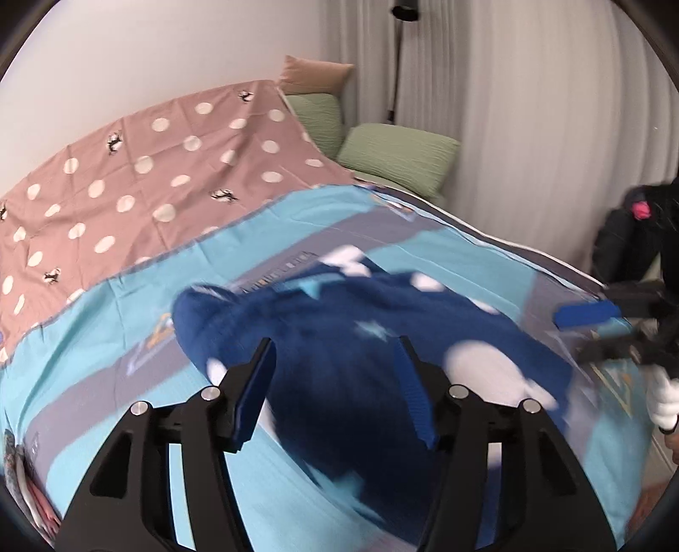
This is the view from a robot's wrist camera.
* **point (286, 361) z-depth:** 17 centimetres
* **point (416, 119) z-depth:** 106 centimetres
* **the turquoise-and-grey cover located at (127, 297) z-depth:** 43 centimetres
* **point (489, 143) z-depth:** 89 centimetres
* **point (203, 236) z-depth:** 60 centimetres
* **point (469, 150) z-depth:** 97 centimetres
